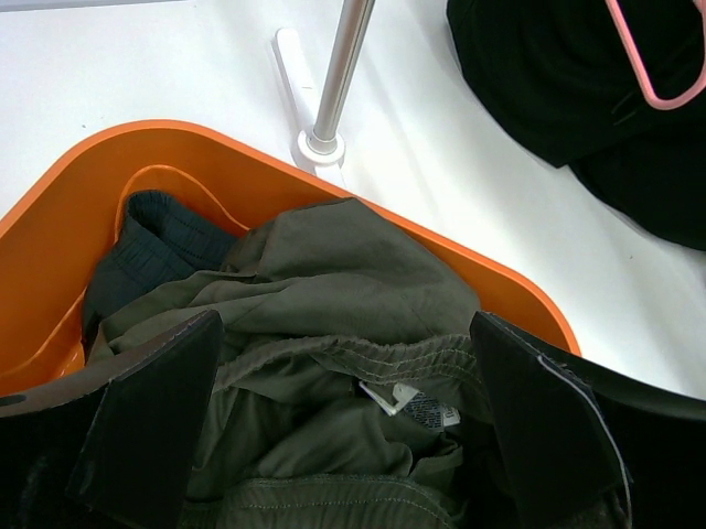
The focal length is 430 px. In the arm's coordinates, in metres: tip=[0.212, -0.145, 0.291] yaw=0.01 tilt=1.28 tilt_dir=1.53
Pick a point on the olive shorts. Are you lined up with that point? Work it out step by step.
Olive shorts: at (331, 287)
Going straight down, the gripper lands at: (309, 387)
Offset right in the picture ~ 0.008 m
Offset up in the picture ~ 0.057 m
Picture right, in the arm's axes = (cos(yaw), sin(yaw)) = (cos(0.01), sin(0.01)) = (1.000, 0.010)
Picture up, in the arm's axes = (-sin(yaw), cos(yaw)) = (-0.010, 1.000)
Move = offset right * picture right + offset up * picture up = 0.008 * (1.000, 0.010) + 0.057 * (-0.010, 1.000) = (0.007, 0.057) m
Target = tip + move = (0.212, -0.145) + (0.007, 0.057) = (0.219, -0.088) m
Length of the move = sqrt(0.007**2 + 0.057**2) = 0.057 m
Lined up (within 0.02 m)? 0.057 >= 0.02, so no
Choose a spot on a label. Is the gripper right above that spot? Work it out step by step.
Label: at (414, 406)
Going straight down, the gripper lands at: (309, 387)
Offset right in the picture ~ 0.075 m
Offset up in the picture ~ -0.010 m
Picture right, in the arm's axes = (cos(yaw), sin(yaw)) = (cos(0.01), sin(0.01)) = (1.000, 0.010)
Picture up, in the arm's axes = (-sin(yaw), cos(yaw)) = (-0.010, 1.000)
Move = offset right * picture right + offset up * picture up = 0.075 * (1.000, 0.010) + (-0.010) * (-0.010, 1.000) = (0.075, -0.009) m
Target = tip + move = (0.212, -0.145) + (0.075, -0.009) = (0.287, -0.154) m
Length of the move = sqrt(0.075**2 + (-0.009)**2) = 0.076 m
Lined up (within 0.02 m)? 0.076 >= 0.02, so no
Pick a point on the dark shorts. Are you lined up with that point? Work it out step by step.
Dark shorts: at (154, 243)
Going straight down, the gripper lands at: (309, 387)
Offset right in the picture ~ -0.126 m
Offset up in the picture ~ 0.108 m
Picture right, in the arm's axes = (cos(yaw), sin(yaw)) = (cos(0.01), sin(0.01)) = (1.000, 0.010)
Picture up, in the arm's axes = (-sin(yaw), cos(yaw)) = (-0.010, 1.000)
Move = offset right * picture right + offset up * picture up = -0.126 * (1.000, 0.010) + 0.108 * (-0.010, 1.000) = (-0.127, 0.107) m
Target = tip + move = (0.212, -0.145) + (-0.127, 0.107) = (0.085, -0.038) m
Length of the move = sqrt((-0.127)**2 + 0.107**2) = 0.166 m
Lined up (within 0.02 m)? 0.166 >= 0.02, so no
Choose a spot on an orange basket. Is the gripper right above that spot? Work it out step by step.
Orange basket: at (67, 211)
Going straight down, the gripper lands at: (309, 387)
Offset right in the picture ~ -0.174 m
Offset up in the picture ~ 0.109 m
Picture right, in the arm's axes = (cos(yaw), sin(yaw)) = (cos(0.01), sin(0.01)) = (1.000, 0.010)
Picture up, in the arm's axes = (-sin(yaw), cos(yaw)) = (-0.010, 1.000)
Move = offset right * picture right + offset up * picture up = -0.174 * (1.000, 0.010) + 0.109 * (-0.010, 1.000) = (-0.175, 0.107) m
Target = tip + move = (0.212, -0.145) + (-0.175, 0.107) = (0.037, -0.038) m
Length of the move = sqrt((-0.175)**2 + 0.107**2) = 0.205 m
Lined up (within 0.02 m)? 0.205 >= 0.02, so no
